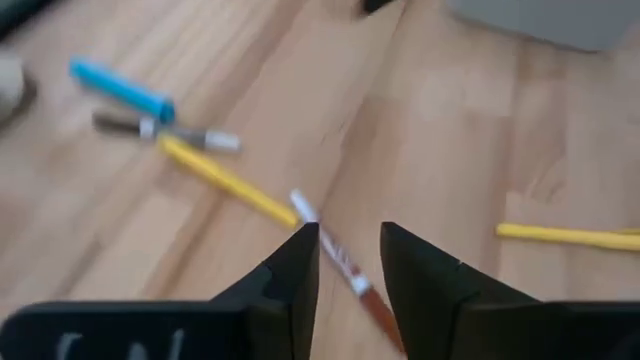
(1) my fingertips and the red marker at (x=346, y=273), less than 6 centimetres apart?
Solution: no
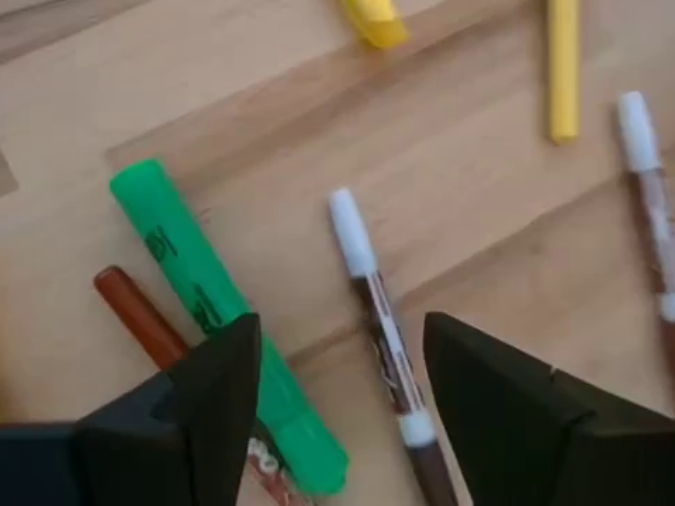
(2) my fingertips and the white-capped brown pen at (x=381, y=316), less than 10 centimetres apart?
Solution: yes
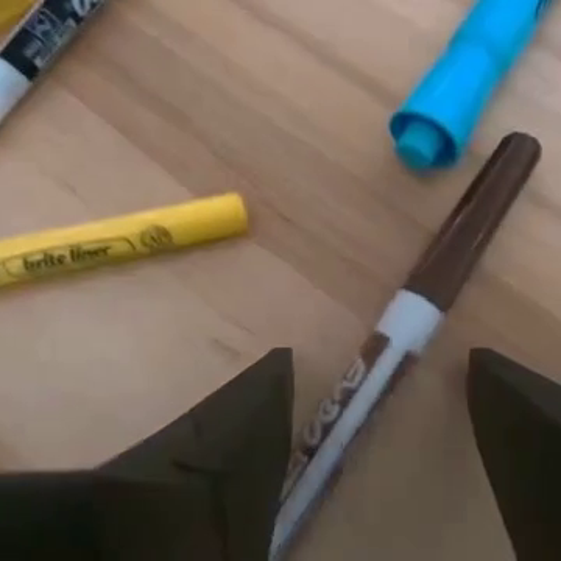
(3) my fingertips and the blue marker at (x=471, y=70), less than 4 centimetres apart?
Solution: no
